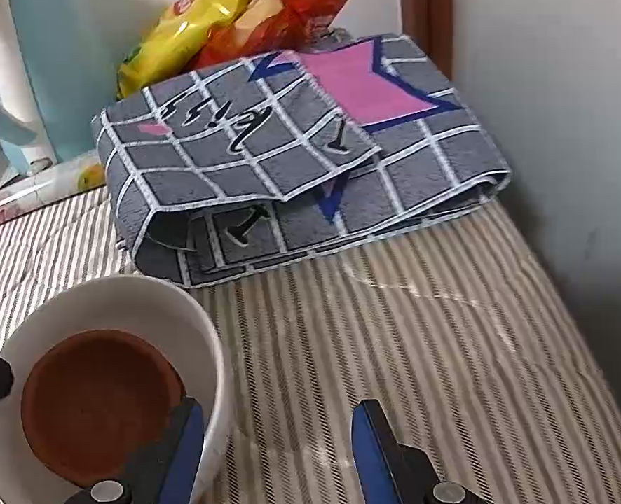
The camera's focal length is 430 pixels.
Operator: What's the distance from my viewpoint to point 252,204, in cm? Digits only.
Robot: 27.9
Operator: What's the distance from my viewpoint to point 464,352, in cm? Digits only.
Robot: 21.4
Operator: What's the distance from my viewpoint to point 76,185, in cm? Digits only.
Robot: 33.5
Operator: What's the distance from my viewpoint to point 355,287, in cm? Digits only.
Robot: 25.1
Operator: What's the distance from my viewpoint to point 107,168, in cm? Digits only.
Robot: 26.4
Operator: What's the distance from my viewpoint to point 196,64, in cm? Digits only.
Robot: 38.7
